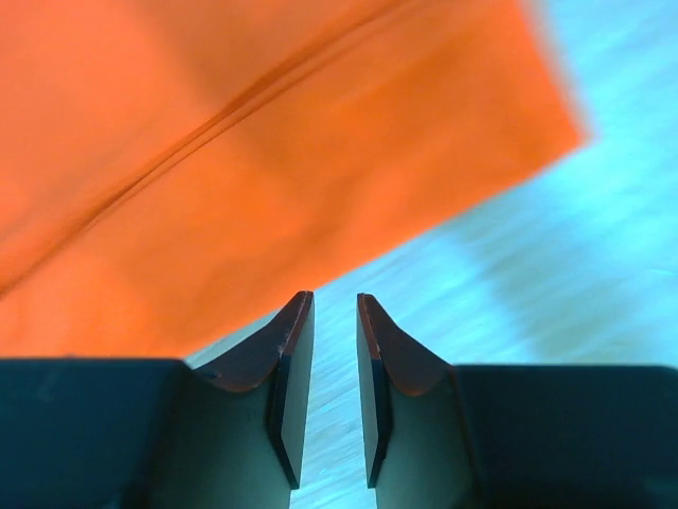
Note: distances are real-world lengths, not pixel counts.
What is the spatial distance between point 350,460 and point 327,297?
133 millimetres

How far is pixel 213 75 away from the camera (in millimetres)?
206

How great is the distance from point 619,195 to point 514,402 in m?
0.21

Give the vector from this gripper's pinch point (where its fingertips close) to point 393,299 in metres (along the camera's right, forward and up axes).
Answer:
(0.033, 0.091, -0.008)

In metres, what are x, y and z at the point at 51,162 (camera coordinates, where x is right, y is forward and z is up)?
(-0.166, 0.235, 0.052)

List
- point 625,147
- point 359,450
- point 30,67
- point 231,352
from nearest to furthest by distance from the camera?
point 231,352, point 625,147, point 30,67, point 359,450

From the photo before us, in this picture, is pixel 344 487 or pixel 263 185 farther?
pixel 344 487

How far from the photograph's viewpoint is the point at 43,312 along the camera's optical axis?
27.9 centimetres

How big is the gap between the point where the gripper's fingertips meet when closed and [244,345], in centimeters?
5.8

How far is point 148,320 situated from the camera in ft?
0.87

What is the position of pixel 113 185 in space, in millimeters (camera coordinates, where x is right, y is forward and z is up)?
(-129, 234, 39)

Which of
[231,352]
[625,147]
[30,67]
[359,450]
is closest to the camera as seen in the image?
[231,352]

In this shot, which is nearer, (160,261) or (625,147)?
(625,147)

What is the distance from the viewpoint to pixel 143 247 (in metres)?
0.25

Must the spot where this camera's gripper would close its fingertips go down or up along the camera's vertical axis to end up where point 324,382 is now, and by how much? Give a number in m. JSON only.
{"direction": "down", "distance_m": 0.066}

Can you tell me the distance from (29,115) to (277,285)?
0.544 feet

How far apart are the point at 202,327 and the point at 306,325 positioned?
0.16 m

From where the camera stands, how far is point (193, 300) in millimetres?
257

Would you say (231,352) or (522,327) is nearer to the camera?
(231,352)

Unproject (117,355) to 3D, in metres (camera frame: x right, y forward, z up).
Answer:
(-0.152, 0.281, -0.069)

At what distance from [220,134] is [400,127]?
93 mm

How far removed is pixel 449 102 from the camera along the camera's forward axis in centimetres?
19.5

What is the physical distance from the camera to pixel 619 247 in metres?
0.21

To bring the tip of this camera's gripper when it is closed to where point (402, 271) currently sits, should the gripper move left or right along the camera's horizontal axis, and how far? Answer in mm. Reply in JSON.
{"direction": "right", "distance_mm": 37}

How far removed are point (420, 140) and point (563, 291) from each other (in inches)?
4.49

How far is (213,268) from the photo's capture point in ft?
0.81

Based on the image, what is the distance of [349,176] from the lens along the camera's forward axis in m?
0.21
